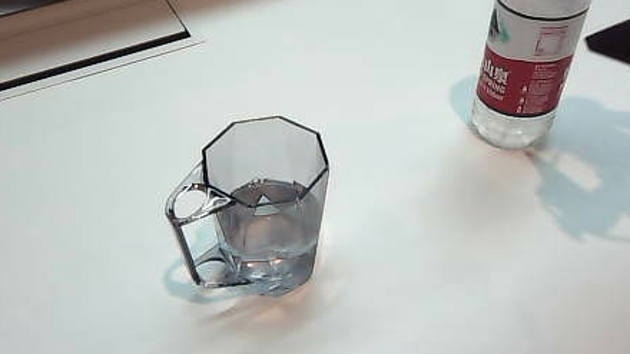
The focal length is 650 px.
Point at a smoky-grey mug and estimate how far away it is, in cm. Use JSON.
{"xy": [262, 207], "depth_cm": 37.6}
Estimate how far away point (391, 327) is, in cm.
42.8
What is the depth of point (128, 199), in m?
0.522
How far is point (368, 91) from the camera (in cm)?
60.7
